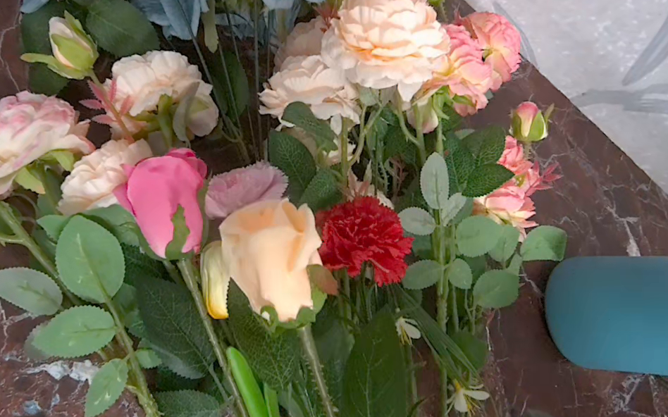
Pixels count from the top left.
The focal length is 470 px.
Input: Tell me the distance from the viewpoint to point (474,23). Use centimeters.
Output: 45.2 cm.
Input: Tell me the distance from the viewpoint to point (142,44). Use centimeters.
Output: 29.2 cm.
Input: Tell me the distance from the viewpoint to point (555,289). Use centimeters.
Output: 49.2 cm.
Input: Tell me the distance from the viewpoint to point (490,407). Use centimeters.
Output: 45.7 cm.
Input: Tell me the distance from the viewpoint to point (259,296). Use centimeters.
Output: 23.0 cm.
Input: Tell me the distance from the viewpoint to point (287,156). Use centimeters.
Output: 32.0 cm.
